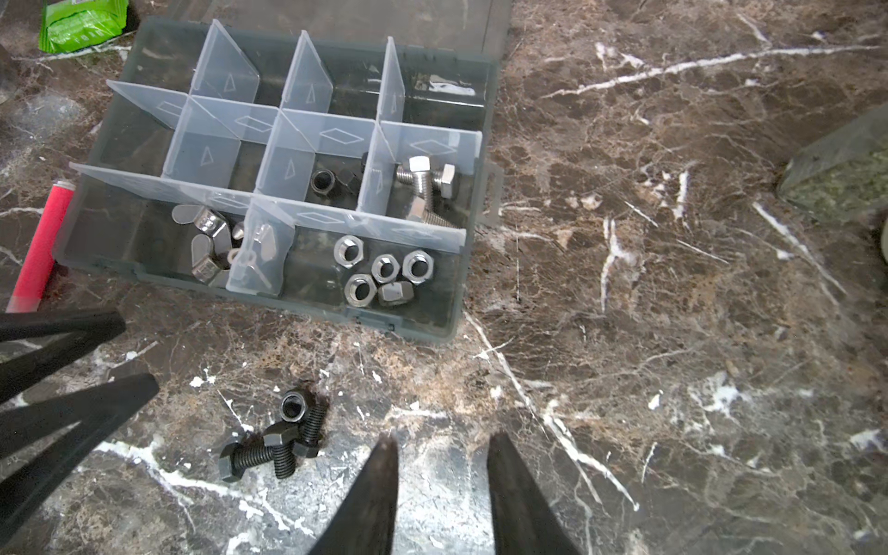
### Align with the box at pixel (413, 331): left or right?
Easy: left.

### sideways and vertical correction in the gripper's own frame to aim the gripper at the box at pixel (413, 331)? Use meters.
It's 0.017 meters to the left and 0.030 meters down.

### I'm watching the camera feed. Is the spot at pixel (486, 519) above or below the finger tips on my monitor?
The spot at pixel (486, 519) appears below the finger tips in the image.

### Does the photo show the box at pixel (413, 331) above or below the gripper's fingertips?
In the photo, the box at pixel (413, 331) is above the gripper's fingertips.

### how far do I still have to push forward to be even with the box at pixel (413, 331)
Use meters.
0.099 meters.

